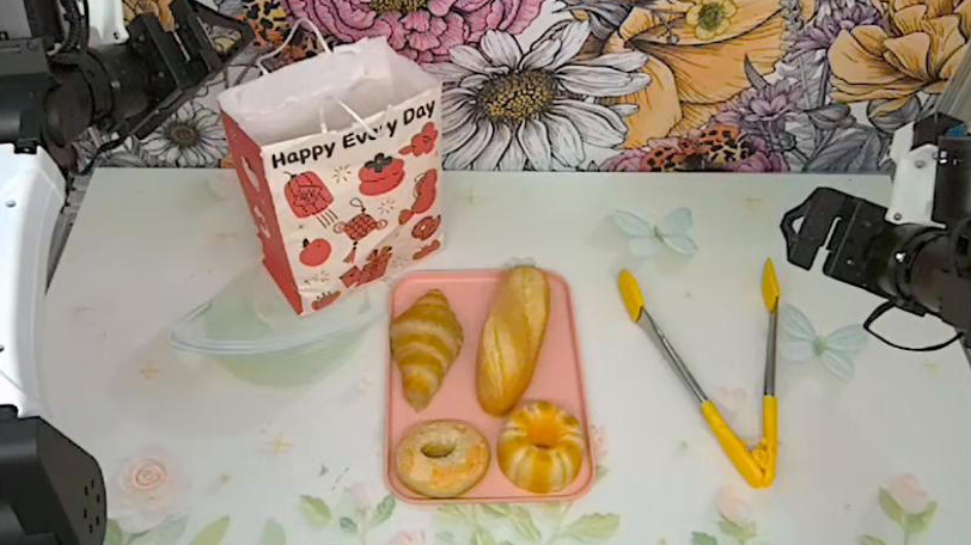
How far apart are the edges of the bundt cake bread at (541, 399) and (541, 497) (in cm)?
10.0
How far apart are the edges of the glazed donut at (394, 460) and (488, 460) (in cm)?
9.7
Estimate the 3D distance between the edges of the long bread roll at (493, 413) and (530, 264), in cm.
19.0
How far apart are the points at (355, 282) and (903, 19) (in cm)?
73.1
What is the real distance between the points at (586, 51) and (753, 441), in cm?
50.1
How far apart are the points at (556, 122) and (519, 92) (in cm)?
7.6
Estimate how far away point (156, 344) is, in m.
1.076
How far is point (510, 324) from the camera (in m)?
1.034
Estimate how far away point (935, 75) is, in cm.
116.2
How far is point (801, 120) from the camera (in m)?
1.217
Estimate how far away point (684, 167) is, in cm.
128.2
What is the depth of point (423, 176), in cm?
102.7
